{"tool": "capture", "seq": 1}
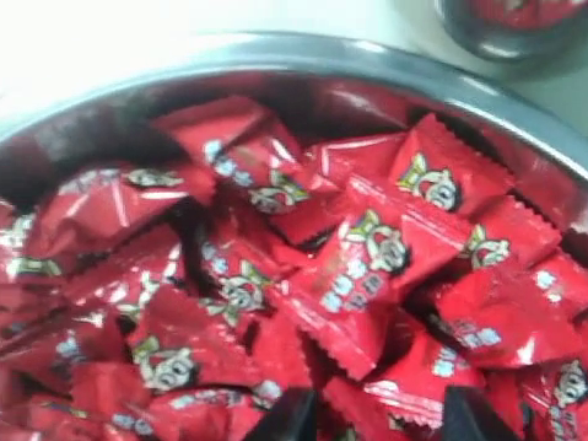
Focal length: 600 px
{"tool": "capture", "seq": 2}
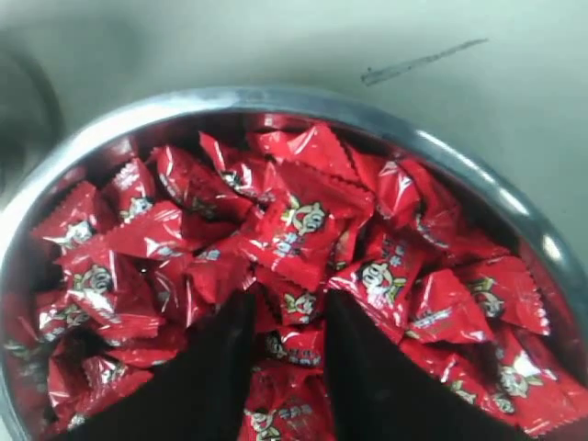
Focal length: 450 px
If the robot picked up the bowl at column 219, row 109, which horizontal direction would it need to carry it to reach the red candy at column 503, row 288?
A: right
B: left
A
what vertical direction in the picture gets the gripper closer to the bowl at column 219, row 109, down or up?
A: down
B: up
B
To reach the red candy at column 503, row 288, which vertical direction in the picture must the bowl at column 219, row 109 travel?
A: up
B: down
B
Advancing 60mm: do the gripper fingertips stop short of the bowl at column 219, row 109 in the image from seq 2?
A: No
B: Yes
A
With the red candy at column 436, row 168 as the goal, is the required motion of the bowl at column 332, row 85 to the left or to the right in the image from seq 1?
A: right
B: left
A
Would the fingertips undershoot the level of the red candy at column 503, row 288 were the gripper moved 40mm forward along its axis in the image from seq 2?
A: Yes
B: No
B
